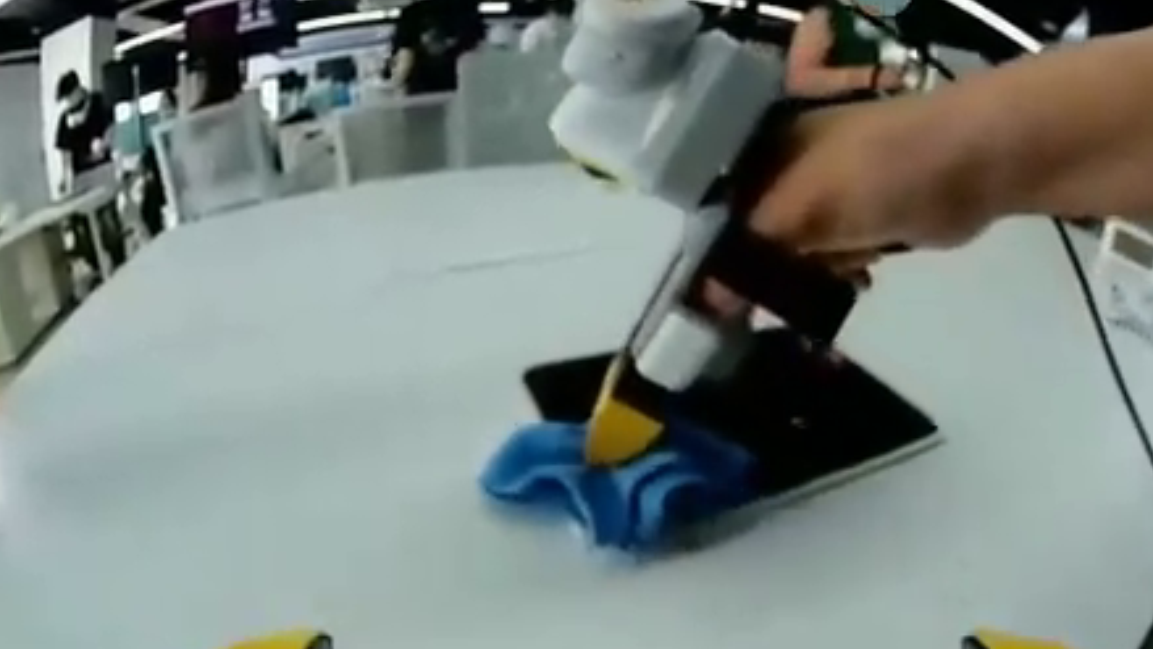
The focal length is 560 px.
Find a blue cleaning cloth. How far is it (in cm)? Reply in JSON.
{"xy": [692, 476], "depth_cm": 23.9}
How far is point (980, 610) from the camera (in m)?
0.206
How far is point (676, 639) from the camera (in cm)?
20.0
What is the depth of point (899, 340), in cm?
44.1
